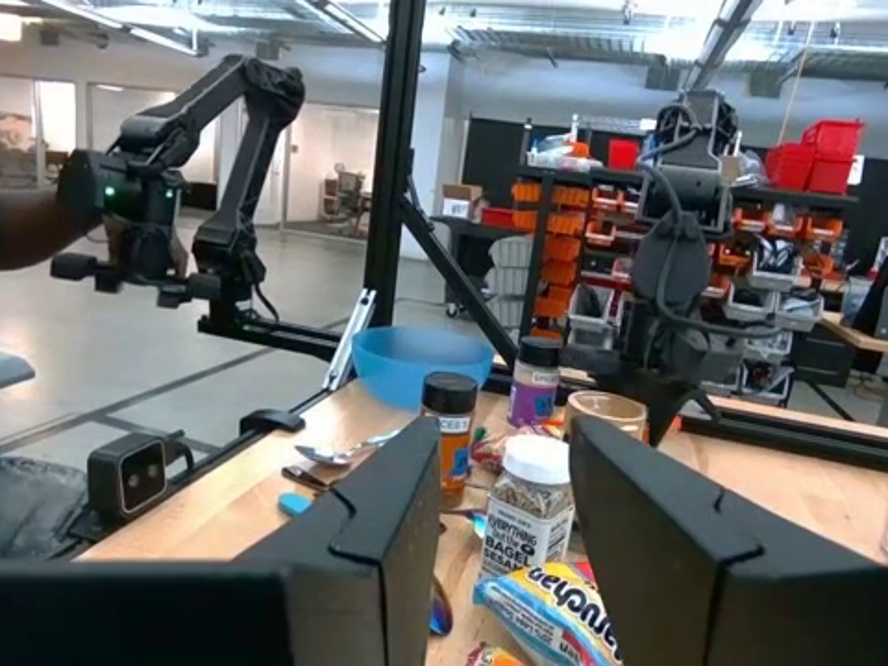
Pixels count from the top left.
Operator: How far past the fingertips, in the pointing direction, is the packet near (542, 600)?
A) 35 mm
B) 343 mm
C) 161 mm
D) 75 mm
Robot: C) 161 mm
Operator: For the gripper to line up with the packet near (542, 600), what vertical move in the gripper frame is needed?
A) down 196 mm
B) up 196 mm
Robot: A) down 196 mm
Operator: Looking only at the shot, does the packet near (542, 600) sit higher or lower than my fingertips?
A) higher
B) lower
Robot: B) lower
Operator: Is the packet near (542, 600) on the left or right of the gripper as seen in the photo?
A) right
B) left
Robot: A) right
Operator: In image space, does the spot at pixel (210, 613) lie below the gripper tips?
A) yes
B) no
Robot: A) yes
